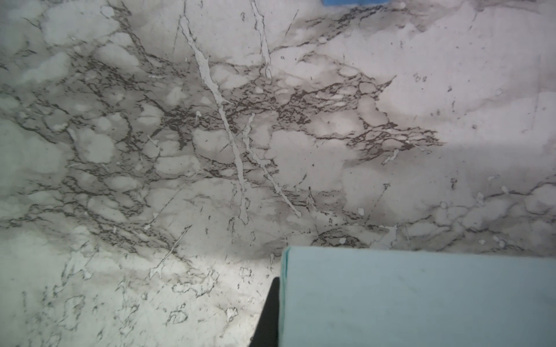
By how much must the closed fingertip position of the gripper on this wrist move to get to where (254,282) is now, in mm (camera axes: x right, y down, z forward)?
(-23, 19, 46)

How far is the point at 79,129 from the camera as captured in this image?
0.148m

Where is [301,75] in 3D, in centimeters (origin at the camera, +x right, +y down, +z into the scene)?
(1.1, -7.3, 14.7)

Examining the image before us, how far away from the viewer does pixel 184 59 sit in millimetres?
149

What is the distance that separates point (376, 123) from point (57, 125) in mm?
242

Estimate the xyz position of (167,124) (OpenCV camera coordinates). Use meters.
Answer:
(-0.090, -0.038, 0.147)

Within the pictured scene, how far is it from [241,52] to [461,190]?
0.189m

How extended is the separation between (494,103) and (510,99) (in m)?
0.012

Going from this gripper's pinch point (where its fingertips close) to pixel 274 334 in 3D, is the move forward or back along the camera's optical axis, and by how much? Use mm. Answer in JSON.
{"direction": "back", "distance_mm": 32}

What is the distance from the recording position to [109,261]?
14.3cm

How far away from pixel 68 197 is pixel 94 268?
0.053 metres

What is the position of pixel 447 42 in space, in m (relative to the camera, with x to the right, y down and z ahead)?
(0.121, -0.096, 0.146)

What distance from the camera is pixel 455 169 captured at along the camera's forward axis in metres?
0.142

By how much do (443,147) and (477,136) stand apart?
0.026 metres

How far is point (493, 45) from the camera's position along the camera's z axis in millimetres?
146

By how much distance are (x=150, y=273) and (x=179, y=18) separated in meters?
0.183

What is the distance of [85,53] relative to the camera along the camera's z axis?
0.495 feet

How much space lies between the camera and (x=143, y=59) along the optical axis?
150 mm

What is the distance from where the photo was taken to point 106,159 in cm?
14.6

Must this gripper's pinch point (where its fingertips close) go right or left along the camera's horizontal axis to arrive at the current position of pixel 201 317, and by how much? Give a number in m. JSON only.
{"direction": "left", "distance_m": 0.060}

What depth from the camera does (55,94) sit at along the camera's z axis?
150 millimetres

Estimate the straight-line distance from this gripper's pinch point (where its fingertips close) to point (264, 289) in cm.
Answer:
5.3
